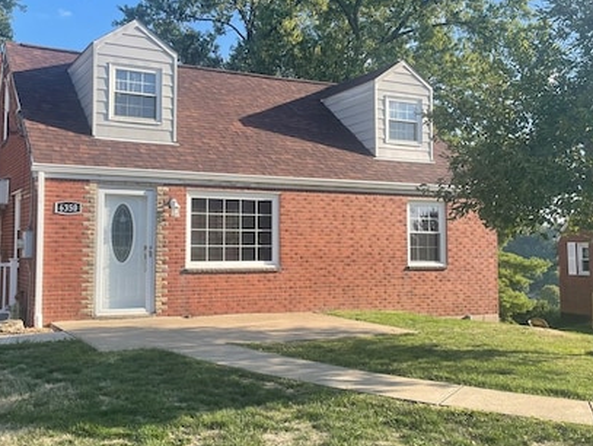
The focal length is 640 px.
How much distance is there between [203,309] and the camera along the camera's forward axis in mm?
12967

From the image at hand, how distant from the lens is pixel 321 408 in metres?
6.13

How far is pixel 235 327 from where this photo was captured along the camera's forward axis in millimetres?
11493

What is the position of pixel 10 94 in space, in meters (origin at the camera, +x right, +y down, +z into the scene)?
(-6.67, -3.01, 14.39)

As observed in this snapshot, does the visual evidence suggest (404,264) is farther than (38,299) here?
Yes

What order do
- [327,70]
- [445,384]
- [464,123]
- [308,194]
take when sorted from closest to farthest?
[445,384] < [464,123] < [308,194] < [327,70]

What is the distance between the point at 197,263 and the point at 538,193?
22.3 ft

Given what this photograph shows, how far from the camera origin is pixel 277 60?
29270mm

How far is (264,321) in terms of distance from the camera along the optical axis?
40.6ft

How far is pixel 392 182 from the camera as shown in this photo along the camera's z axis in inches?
597

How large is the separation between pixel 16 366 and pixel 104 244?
4.44 m

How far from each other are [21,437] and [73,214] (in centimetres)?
690

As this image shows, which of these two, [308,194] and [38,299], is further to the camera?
[308,194]

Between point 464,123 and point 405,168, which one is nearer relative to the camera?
point 464,123

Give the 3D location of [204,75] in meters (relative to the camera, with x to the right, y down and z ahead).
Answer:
(-2.49, -4.01, 17.07)

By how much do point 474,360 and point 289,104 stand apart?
1051cm

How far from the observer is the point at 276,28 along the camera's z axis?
28366 millimetres

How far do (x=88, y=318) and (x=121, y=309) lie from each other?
2.25ft

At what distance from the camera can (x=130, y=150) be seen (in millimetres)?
12641

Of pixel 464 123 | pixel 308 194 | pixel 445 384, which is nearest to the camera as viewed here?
pixel 445 384

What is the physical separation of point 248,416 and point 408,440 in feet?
4.74

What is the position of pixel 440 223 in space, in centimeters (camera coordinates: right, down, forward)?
(356, 1, 1618)

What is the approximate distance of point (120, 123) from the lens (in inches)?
509
